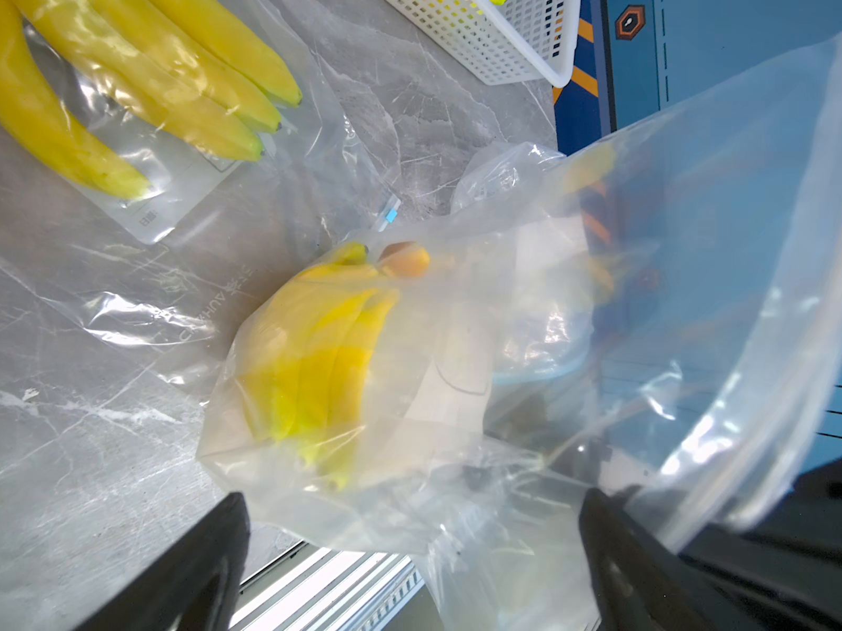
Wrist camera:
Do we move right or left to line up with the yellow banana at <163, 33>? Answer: Left.
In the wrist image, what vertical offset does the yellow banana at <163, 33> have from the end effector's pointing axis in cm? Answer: Up by 13.6 cm.
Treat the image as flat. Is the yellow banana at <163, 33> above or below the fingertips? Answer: Above.
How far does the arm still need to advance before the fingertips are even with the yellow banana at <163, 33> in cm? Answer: 23.0 cm.
